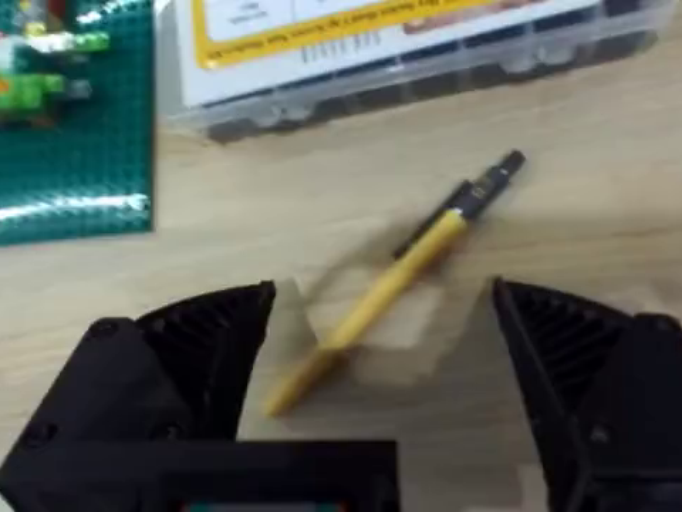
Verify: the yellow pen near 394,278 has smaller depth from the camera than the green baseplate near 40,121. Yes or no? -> Yes.
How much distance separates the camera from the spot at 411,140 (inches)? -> 8.8 inches.
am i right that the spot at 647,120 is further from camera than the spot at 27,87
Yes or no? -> No.
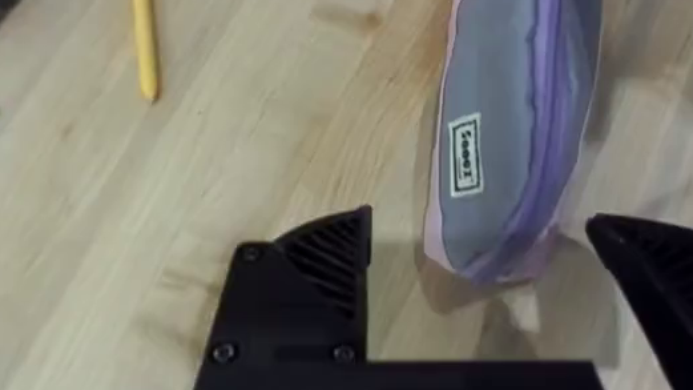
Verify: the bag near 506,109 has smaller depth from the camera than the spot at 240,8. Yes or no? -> Yes.
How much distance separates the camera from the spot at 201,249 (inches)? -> 11.6 inches.
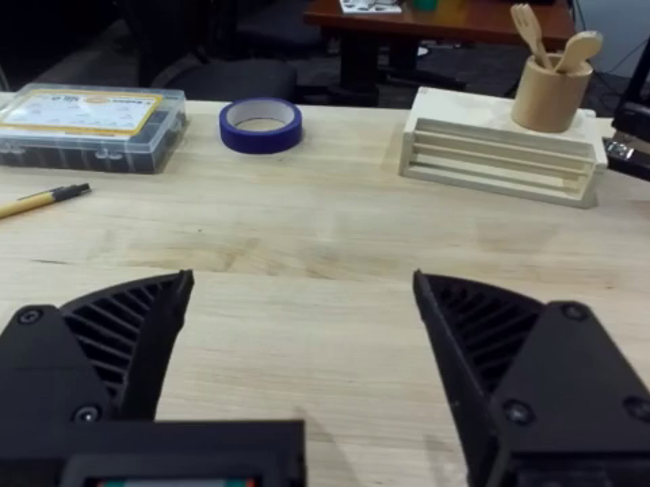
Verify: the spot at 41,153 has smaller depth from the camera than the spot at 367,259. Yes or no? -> No.
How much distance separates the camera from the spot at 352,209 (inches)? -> 18.8 inches.
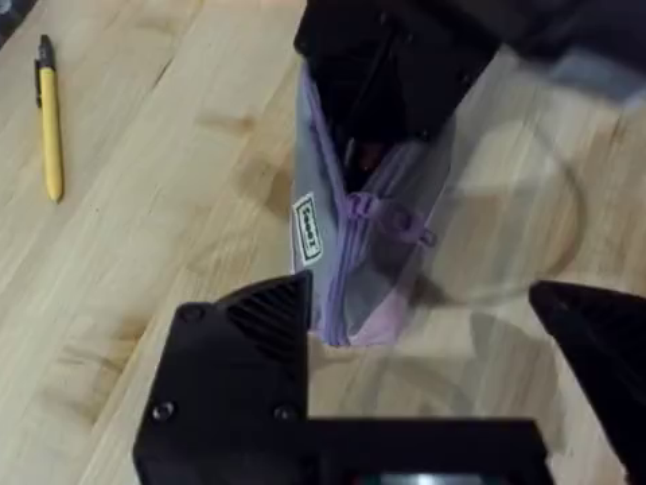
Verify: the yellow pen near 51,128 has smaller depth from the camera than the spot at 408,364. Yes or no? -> No.
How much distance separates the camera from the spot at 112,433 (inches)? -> 12.0 inches.
